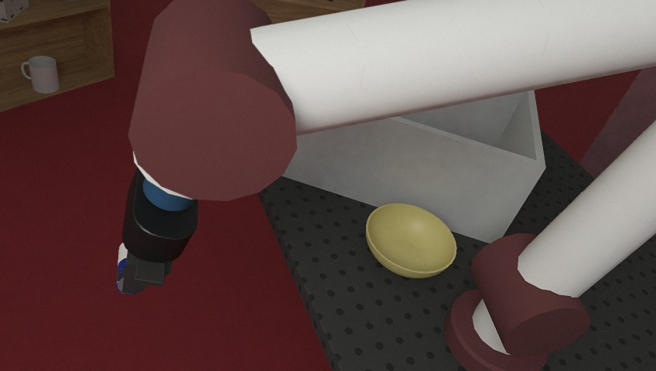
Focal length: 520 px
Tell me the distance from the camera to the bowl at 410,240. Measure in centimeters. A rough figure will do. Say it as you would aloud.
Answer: eighty-two centimetres
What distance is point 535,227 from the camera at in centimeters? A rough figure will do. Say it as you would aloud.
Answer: ninety-two centimetres
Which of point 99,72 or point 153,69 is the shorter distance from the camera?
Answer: point 153,69
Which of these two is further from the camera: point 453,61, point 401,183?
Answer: point 401,183
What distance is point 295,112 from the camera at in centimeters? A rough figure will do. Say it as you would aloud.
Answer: thirty-four centimetres
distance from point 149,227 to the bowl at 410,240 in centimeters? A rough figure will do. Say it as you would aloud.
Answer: fifty centimetres
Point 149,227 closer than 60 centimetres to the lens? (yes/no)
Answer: yes
